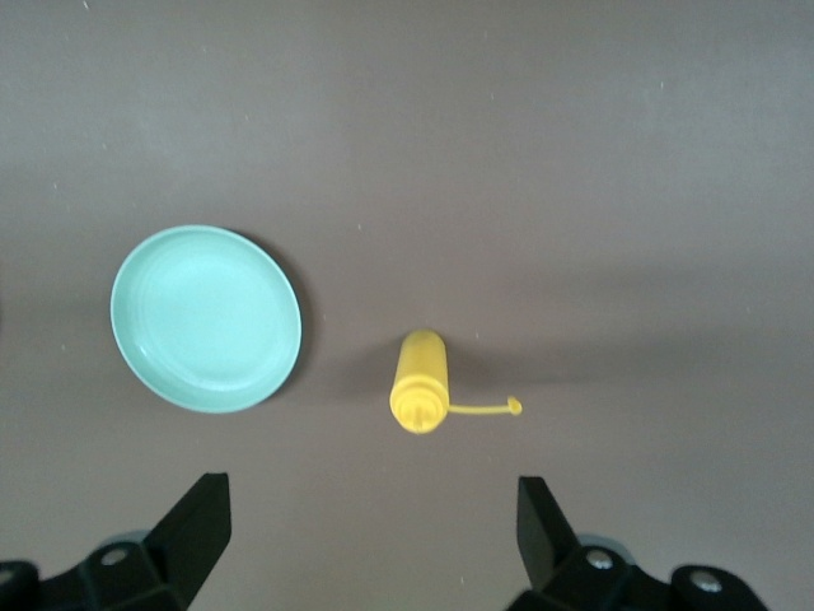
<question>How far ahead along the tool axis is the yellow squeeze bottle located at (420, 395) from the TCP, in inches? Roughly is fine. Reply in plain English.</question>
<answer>The forward offset of the yellow squeeze bottle located at (420, 395) from the gripper's fingertips along the gripper's pointing direction is 8 in.</answer>
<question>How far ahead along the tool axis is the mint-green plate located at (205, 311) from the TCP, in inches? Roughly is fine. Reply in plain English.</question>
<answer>The forward offset of the mint-green plate located at (205, 311) from the gripper's fingertips along the gripper's pointing direction is 14 in.</answer>
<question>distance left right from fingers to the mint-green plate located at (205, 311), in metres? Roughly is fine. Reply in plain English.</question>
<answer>The left/right gap between the gripper fingers and the mint-green plate located at (205, 311) measures 0.20 m left.</answer>
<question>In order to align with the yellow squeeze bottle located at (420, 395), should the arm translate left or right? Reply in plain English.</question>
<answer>For alignment with the yellow squeeze bottle located at (420, 395), the direction of travel is right.</answer>
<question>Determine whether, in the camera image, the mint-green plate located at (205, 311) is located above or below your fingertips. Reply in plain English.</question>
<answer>In the camera image, the mint-green plate located at (205, 311) is above the fingertips.</answer>
